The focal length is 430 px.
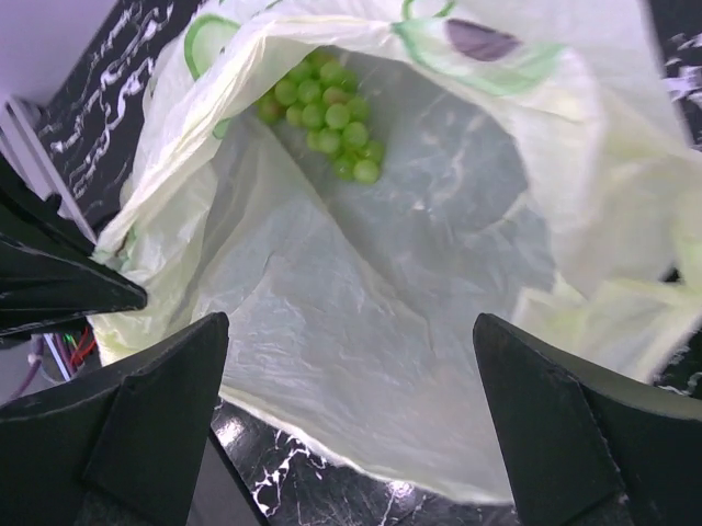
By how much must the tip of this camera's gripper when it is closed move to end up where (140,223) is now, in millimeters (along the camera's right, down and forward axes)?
(-106, -42, 64)

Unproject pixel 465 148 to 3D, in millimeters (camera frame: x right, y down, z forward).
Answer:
(79, -86, 309)

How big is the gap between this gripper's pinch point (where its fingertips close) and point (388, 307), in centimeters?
17.5

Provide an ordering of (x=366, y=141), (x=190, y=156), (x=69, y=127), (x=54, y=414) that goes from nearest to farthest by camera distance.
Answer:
(x=54, y=414)
(x=190, y=156)
(x=366, y=141)
(x=69, y=127)

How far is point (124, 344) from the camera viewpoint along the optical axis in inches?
9.64

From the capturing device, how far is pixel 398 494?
30.8 cm

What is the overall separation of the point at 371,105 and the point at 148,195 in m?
0.205

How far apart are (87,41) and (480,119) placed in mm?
492

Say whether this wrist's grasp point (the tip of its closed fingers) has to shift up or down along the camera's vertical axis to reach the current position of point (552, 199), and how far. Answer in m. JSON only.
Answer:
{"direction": "up", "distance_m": 0.050}

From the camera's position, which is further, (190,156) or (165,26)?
(165,26)

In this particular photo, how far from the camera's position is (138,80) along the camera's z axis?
45.2cm

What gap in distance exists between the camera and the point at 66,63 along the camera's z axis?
53.9 centimetres

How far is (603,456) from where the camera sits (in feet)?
0.236

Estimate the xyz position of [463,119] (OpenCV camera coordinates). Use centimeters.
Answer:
(7.8, -10.8, 31.1)

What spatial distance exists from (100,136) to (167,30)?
5.36 inches

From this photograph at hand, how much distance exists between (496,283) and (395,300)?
0.240 feet

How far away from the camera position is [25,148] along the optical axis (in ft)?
1.713

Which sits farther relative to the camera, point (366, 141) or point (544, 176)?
point (366, 141)

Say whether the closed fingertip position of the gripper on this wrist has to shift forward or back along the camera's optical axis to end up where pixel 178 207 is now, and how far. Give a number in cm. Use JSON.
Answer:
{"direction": "forward", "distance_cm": 7.7}

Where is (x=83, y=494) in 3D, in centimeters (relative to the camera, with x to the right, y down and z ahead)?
(-4.5, 3.8, 7.0)

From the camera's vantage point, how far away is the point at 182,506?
109mm

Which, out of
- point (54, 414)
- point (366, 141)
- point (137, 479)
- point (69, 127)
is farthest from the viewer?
point (69, 127)

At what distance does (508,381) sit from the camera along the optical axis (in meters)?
0.116

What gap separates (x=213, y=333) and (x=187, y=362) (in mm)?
22

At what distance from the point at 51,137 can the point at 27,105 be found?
8.8cm

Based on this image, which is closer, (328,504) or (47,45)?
(328,504)

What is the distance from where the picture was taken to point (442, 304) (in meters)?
0.307
